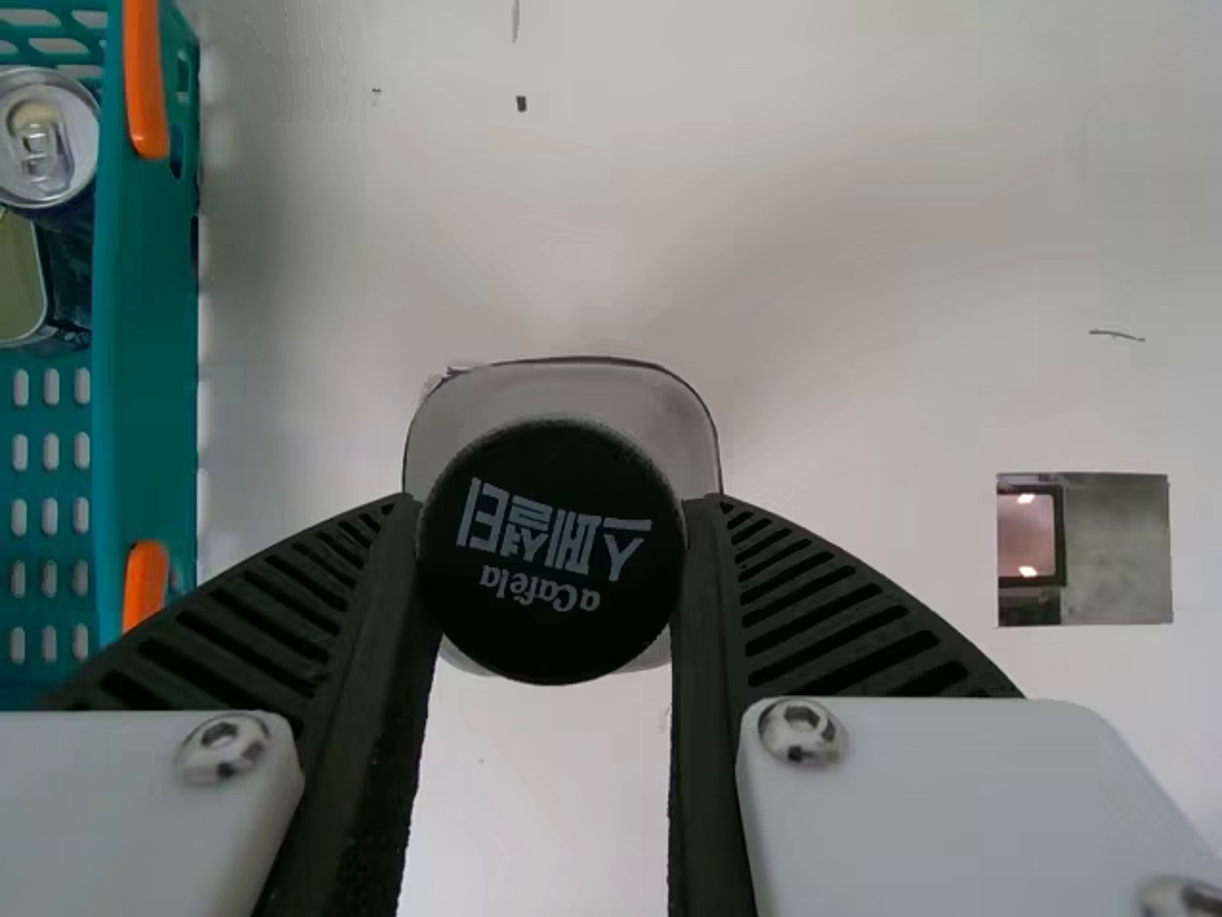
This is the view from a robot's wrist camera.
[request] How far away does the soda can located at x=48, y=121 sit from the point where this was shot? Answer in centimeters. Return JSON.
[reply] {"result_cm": 28.2}
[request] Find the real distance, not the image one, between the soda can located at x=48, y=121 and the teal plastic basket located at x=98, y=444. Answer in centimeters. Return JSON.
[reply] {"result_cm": 15.1}
